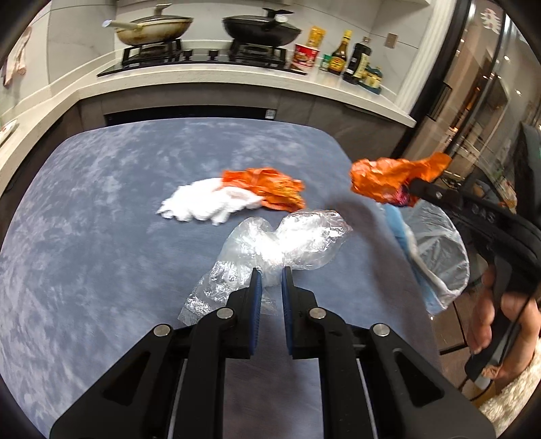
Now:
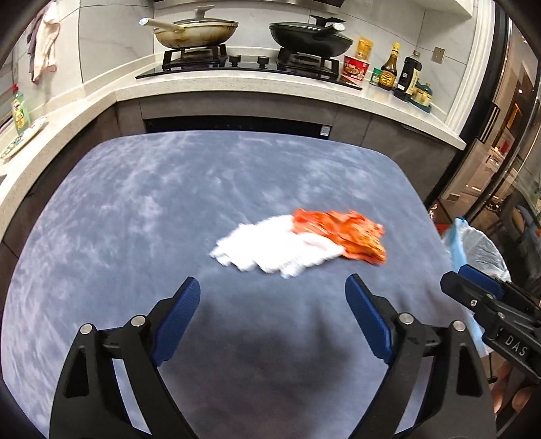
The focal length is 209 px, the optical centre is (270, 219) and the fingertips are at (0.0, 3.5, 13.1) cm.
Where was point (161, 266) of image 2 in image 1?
[120, 226]
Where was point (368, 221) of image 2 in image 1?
[282, 175]
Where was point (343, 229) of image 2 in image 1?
[259, 181]
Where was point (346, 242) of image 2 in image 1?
[265, 193]
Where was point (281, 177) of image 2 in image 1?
[219, 152]
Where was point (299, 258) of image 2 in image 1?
[225, 207]
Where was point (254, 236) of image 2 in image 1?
[190, 193]
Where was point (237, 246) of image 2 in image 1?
[177, 202]
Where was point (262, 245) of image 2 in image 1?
[196, 200]
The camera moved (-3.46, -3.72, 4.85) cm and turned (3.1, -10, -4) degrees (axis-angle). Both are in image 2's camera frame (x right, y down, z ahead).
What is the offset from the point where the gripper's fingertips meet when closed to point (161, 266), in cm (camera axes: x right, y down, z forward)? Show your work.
Same point in image 1: (120, 226)
Lens distortion: too large to triangulate
Estimated depth ≈ 18.0 cm
Right of the camera ≈ -10.7 cm
Down from the camera ≈ 4.6 cm
Offset = (right, down, depth) - fingertips = (-10.7, 4.6, 18.0) - (0.0, 3.5, 13.1) = (-10.7, 1.1, 4.9) cm
If I closed now, would that point be between the fingertips? no
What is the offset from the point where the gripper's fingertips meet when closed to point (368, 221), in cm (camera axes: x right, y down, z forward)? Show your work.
Same point in image 1: (282, 175)
Lens distortion: too large to triangulate
Estimated depth ≈ 18.5 cm
Right of the camera ≈ 9.3 cm
Down from the camera ≈ 0.2 cm
Offset = (right, down, depth) - fingertips = (9.3, 0.2, 18.5) - (0.0, 3.5, 13.1) = (9.3, -3.3, 5.4) cm
If I closed now, would that point be between the fingertips? no
